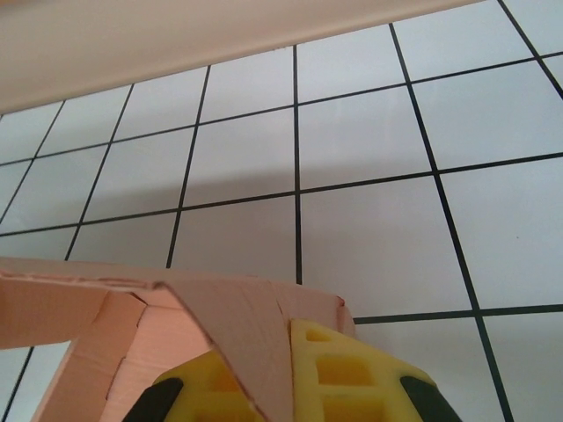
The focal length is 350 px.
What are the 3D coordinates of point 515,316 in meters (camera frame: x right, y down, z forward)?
(0.125, 0.055, 0.185)

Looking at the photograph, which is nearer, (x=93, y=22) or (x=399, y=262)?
(x=399, y=262)

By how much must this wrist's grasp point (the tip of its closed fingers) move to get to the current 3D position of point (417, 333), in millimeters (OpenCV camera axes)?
(74, 32, 99)

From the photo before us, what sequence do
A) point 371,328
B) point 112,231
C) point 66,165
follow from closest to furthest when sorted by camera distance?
point 371,328
point 112,231
point 66,165

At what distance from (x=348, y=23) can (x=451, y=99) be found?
0.521 feet

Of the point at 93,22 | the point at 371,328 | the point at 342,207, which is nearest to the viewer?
the point at 371,328

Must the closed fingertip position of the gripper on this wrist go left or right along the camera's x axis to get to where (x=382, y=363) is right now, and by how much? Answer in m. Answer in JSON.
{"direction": "right", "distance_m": 0.018}

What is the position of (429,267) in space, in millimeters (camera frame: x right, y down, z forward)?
(90, 32, 210)

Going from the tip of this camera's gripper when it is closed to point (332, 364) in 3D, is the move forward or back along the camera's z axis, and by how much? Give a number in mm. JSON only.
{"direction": "back", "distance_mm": 22}

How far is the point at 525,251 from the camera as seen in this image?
0.201 m

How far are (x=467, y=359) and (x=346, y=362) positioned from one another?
0.475ft

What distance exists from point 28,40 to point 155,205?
30.3 centimetres

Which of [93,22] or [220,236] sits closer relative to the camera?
[220,236]

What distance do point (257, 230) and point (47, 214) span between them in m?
0.216

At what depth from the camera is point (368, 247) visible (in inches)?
8.96

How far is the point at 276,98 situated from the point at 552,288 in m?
0.259

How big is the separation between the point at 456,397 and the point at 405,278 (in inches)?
2.62

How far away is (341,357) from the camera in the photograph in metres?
0.071

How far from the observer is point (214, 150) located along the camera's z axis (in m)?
0.315

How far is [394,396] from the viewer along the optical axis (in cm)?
5.7

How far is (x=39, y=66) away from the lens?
0.441 m

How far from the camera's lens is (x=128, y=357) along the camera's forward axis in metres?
0.217

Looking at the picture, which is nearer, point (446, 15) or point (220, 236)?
point (220, 236)

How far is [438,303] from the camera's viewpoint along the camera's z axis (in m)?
0.198

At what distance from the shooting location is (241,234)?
0.259 meters

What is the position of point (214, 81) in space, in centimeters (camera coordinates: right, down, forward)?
(-7.3, -14.5, 37.6)

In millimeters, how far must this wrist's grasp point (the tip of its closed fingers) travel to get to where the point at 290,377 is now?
29
